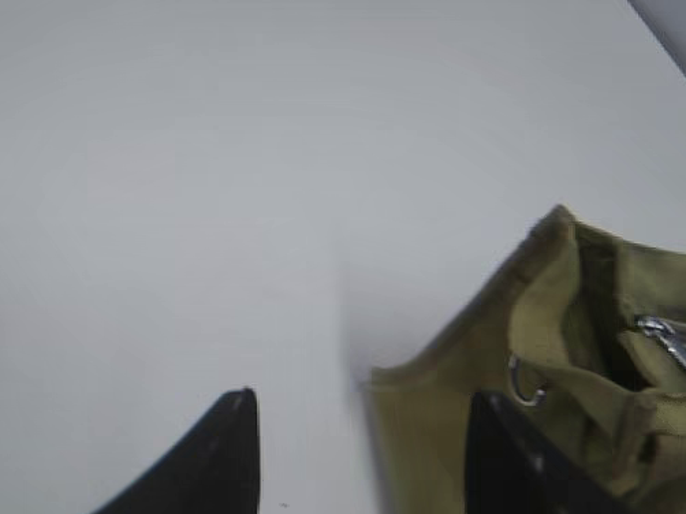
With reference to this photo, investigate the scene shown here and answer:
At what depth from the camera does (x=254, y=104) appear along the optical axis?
0.603m

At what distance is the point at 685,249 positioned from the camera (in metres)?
0.687

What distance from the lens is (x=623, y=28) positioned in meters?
1.064

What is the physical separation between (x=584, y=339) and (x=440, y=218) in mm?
288

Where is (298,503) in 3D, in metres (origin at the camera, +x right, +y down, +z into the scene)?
(-0.024, 0.136, 0.372)

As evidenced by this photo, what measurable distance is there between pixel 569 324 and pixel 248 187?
0.972 ft

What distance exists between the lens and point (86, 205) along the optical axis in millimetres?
462

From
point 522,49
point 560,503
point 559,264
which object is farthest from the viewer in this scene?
point 522,49

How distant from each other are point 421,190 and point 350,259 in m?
0.125

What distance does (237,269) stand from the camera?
0.469m

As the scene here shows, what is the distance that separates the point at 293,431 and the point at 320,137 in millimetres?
294

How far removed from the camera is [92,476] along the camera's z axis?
13.57 inches

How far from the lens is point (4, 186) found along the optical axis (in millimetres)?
449

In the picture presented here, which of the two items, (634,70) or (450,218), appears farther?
(634,70)

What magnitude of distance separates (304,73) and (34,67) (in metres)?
0.243

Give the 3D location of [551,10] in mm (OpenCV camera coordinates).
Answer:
(310, -367, 1007)

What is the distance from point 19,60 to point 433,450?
0.434 m

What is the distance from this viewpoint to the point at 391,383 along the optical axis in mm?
410

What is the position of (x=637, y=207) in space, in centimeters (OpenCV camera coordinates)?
(31.1, -5.3, 71.1)

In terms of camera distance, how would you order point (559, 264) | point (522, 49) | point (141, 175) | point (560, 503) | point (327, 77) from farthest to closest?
point (522, 49) → point (327, 77) → point (141, 175) → point (559, 264) → point (560, 503)

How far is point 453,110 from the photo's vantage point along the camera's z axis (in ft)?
2.348

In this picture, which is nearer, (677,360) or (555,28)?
(677,360)

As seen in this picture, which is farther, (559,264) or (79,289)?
(79,289)
